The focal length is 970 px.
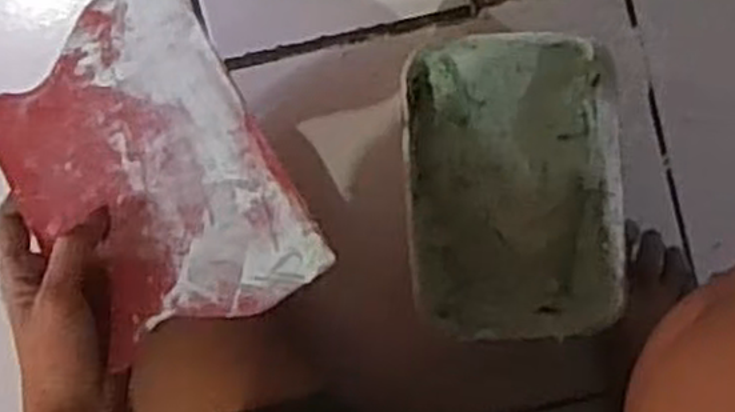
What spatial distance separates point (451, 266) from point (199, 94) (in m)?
0.240

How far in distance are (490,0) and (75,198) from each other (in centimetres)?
32.9

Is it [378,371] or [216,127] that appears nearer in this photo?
[216,127]

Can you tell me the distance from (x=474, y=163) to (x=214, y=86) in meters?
0.222

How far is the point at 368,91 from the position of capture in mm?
717

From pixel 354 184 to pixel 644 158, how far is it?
0.706ft

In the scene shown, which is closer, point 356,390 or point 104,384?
point 104,384

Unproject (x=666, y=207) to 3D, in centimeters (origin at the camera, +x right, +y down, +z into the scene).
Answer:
(21.9, 0.1, 71.2)

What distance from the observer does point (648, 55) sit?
28.11 inches

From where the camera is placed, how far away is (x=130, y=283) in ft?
1.791

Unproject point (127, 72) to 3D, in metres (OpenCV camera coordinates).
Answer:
(-0.139, -0.077, 0.560)

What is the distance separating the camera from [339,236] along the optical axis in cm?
72.0

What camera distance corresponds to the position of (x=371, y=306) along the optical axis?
0.729 m

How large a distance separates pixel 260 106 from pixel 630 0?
0.931 ft

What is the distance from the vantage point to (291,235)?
0.518 m

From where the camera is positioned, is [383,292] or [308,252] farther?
[383,292]

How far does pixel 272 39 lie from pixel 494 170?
186mm

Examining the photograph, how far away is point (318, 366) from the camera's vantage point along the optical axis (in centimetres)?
71.9

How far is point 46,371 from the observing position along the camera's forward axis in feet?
1.723

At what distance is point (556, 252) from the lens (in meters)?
0.688

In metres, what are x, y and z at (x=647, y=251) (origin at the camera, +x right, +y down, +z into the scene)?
(0.203, 0.033, 0.707)
